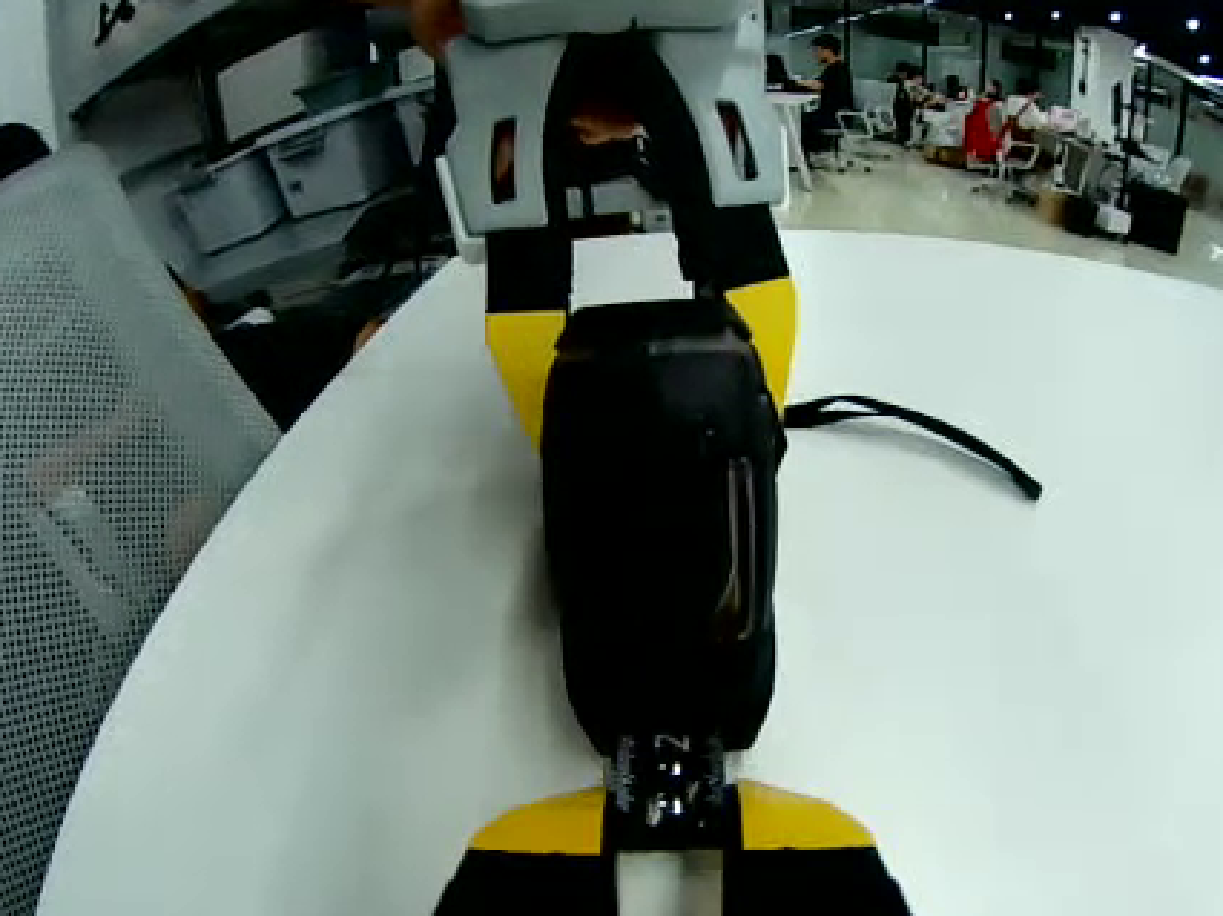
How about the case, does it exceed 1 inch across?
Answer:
yes
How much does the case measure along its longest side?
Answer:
~3.4 inches
